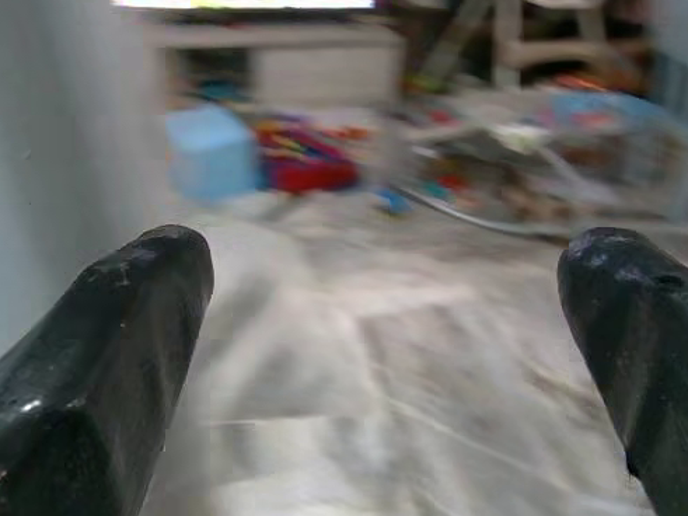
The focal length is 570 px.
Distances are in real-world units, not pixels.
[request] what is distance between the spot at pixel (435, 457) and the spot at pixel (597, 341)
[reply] 1005 mm
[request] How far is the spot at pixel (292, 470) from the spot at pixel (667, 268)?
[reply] 993 mm
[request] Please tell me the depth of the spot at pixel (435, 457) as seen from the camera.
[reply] 1026 mm
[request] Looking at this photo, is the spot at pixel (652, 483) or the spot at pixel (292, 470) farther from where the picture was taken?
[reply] the spot at pixel (292, 470)
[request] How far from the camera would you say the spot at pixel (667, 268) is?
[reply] 78 mm
